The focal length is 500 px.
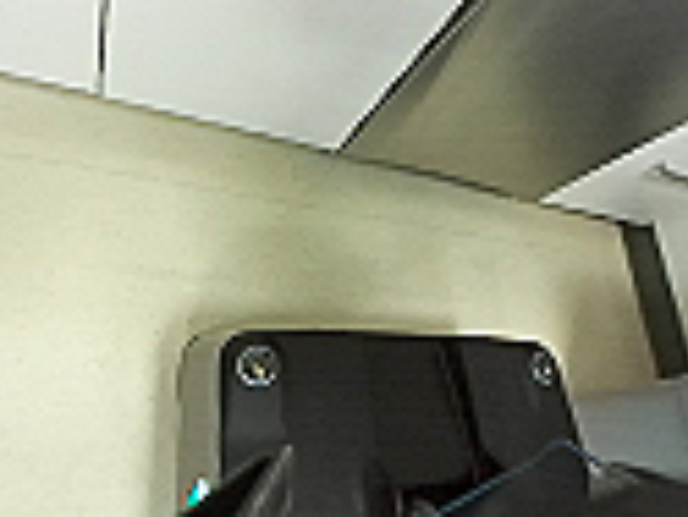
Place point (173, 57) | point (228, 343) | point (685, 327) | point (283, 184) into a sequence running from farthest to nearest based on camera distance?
point (685, 327)
point (283, 184)
point (173, 57)
point (228, 343)

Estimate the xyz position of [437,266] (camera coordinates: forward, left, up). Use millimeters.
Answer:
(1256, -237, -21)

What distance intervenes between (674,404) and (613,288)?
62.1 centimetres

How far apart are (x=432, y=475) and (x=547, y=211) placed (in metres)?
1.028

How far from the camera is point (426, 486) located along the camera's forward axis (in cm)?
75.3

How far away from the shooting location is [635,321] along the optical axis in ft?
5.071

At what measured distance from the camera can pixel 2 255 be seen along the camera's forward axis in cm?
85.0

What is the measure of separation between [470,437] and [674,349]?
38.16 inches

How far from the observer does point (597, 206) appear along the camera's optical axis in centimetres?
142.7

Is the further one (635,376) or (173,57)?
(635,376)

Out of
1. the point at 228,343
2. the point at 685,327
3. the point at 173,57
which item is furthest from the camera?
the point at 685,327

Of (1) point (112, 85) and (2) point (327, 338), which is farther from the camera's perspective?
(1) point (112, 85)

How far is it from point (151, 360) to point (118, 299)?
0.123 m

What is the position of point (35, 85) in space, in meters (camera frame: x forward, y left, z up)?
(0.953, 0.577, 0.326)

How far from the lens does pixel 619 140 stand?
1.085 metres

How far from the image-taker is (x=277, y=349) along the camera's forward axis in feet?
2.304

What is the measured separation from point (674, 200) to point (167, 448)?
1.435 metres

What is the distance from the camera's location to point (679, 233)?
1.433 meters

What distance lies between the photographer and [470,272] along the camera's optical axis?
51.16 inches

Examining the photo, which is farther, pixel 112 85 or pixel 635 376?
pixel 635 376

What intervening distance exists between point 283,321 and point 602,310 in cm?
102.3

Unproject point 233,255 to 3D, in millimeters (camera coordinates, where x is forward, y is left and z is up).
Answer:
(1019, 222, 6)

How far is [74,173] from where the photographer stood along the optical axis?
3.066ft
